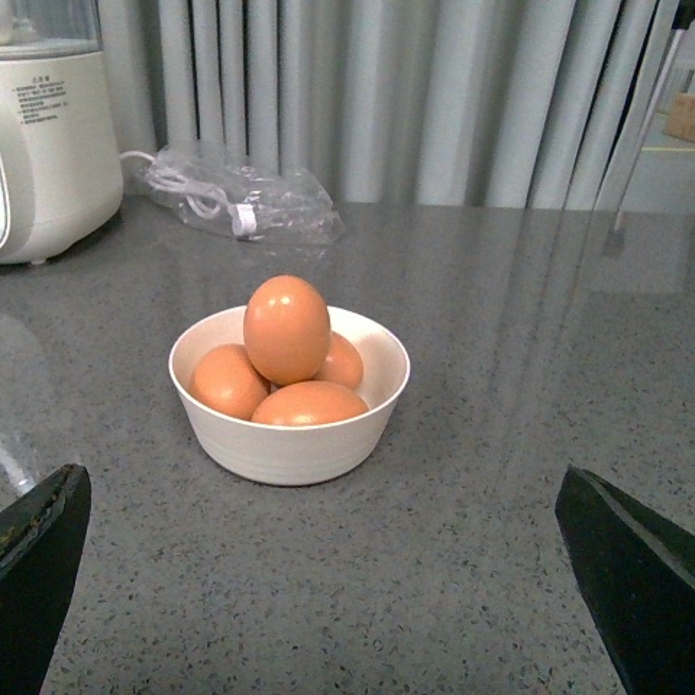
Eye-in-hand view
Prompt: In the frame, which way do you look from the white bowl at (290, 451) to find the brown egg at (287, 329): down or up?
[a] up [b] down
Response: [a]

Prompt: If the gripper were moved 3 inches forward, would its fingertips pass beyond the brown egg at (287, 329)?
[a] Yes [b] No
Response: [b]

